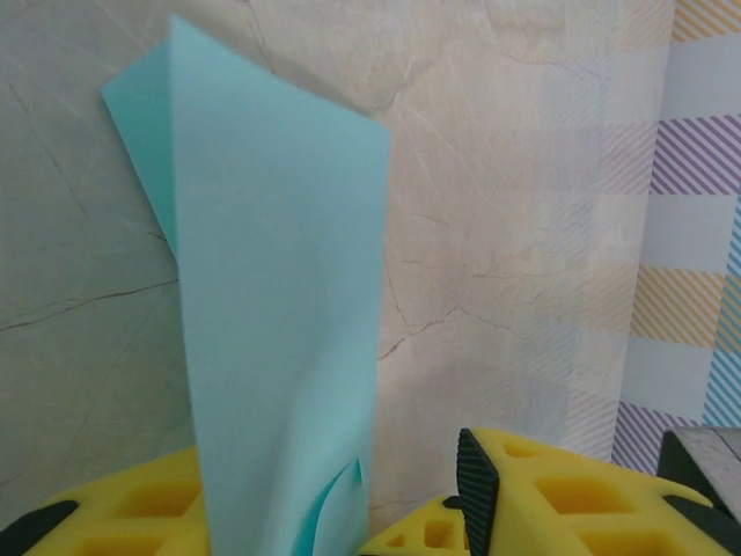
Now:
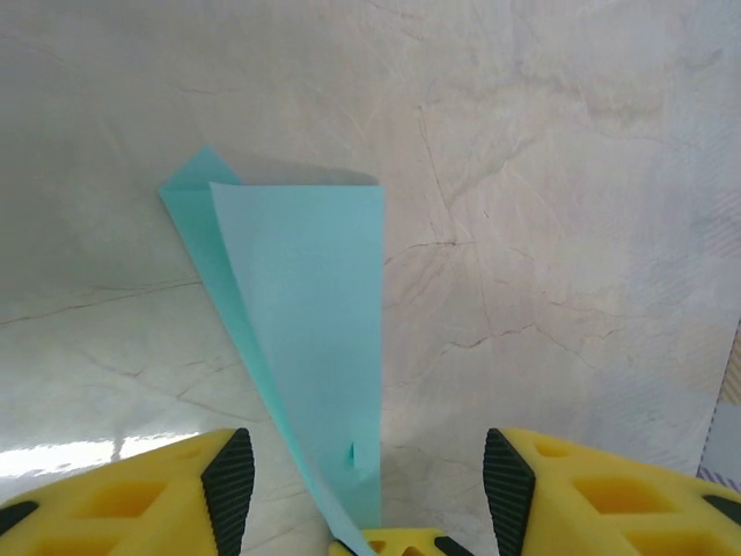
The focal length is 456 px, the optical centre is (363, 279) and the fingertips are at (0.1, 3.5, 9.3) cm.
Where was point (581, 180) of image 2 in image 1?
[492, 116]
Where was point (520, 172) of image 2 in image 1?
[417, 108]
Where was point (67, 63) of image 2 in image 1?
out of view
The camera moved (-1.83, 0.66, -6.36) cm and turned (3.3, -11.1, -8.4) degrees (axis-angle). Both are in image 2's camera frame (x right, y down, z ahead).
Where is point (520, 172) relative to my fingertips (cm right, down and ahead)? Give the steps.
Same point in image 1: (417, 108)
Lens distortion: small
With the camera's turn undone = (417, 108) rotated by (-3.3, 11.1, 8.4) degrees = (531, 146)
Shift in y = 146 - 172 = -26 px
Pixels from centre = 146 - 279 = -133 px
Depth = (focal length * move down - pixels from centre * move ahead) / shift = (456 * 0.66 - (-133) * (-6.36)) / (-26) = (300.96 - 845.88) / (-26) = -544.92 / (-26) = 21.0 cm
Right of the camera = (x - centre x) * depth / focal length = (520 - 363) * 21.0 / 456 = 7.2 cm
Down from the camera = (y - centre y) * depth / focal length = (172 - 279) * 21.0 / 456 = -4.9 cm
From the fingertips = (right, down, depth) - fingertips = (7.2, -4.9, 21.0) - (0.1, 3.5, 9.3) = (7.1, -8.4, 11.7) cm
Would closing now pinch that exact spot? no
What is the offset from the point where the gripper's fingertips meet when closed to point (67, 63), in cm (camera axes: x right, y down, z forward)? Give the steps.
Same point in image 1: out of view, so can't triangulate
Depth: about 10.5 cm
Right of the camera: about -6.9 cm
Down from the camera: about -5.1 cm
From the fingertips = (right, down, depth) - fingertips = (-6.9, -5.1, 10.5) - (0.1, 3.5, 9.3) = (-7.0, -8.6, 1.2) cm
Would closing now pinch that exact spot? no
